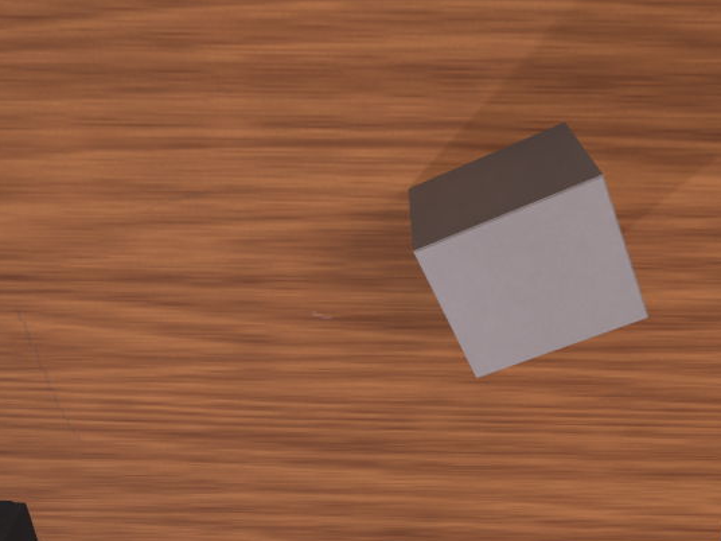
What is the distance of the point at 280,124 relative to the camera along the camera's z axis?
0.471ft

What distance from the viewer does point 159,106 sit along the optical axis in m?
0.142

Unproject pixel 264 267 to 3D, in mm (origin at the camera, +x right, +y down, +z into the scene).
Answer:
(-22, -1, 160)

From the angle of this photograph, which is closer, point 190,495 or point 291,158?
point 291,158

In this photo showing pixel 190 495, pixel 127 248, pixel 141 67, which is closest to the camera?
pixel 141 67

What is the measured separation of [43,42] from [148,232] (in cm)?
4.3

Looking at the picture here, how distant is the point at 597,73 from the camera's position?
13.6 centimetres

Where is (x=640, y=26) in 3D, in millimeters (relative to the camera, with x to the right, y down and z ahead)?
(54, -47, 131)

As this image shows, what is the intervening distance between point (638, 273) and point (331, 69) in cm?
8.4

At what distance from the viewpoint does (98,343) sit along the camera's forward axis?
0.172m

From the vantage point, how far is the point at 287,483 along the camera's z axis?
0.195m

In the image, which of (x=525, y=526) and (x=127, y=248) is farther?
(x=525, y=526)

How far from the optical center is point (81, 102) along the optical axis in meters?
0.143

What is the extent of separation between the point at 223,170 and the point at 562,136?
70 millimetres

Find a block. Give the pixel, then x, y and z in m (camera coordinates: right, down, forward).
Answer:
(525,250), at (0.030, -0.003, 0.123)

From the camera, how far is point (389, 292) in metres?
0.163

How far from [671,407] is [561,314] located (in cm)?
7.0

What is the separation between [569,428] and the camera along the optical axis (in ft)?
0.597
